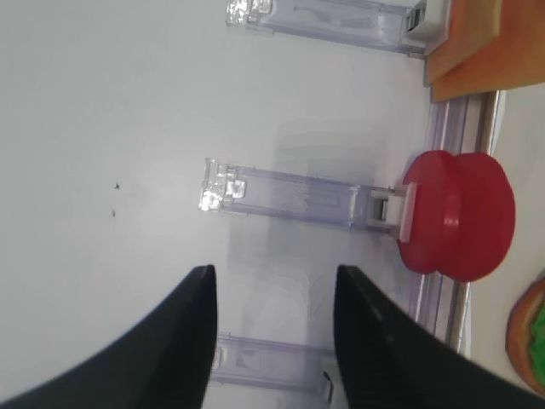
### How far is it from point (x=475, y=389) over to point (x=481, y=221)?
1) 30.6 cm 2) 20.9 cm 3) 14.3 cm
2) 20.9 cm

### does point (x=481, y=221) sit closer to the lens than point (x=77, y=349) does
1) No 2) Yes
2) Yes

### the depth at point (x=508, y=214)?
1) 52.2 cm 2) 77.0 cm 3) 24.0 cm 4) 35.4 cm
3) 24.0 cm

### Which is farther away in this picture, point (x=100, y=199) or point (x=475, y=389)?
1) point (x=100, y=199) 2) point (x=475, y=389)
1) point (x=100, y=199)

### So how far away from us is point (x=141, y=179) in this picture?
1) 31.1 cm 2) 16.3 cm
1) 31.1 cm

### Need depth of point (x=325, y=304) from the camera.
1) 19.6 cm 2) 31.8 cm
2) 31.8 cm

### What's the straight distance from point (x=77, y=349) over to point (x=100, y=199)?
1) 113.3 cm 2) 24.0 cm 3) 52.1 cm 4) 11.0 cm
4) 11.0 cm

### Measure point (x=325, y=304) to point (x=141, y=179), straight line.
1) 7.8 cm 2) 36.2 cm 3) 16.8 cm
3) 16.8 cm

